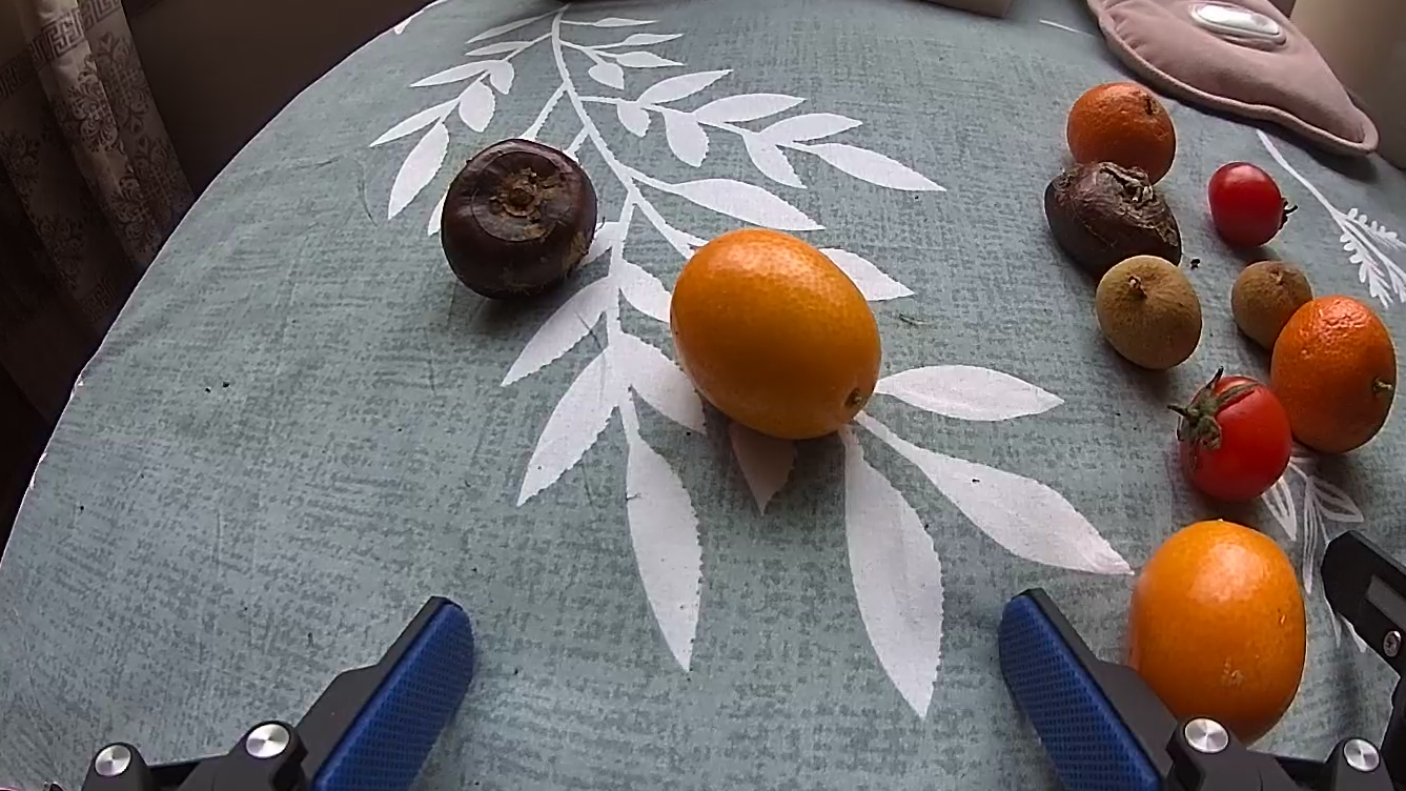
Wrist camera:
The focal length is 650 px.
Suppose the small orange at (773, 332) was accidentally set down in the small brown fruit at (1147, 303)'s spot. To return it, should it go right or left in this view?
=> left
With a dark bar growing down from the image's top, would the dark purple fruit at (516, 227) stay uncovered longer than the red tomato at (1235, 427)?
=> no
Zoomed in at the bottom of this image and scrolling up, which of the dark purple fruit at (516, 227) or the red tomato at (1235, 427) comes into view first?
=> the red tomato
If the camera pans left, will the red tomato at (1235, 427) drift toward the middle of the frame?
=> no
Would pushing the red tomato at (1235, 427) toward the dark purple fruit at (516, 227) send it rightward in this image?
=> no
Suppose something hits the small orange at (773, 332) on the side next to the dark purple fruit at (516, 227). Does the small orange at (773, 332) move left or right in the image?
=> right
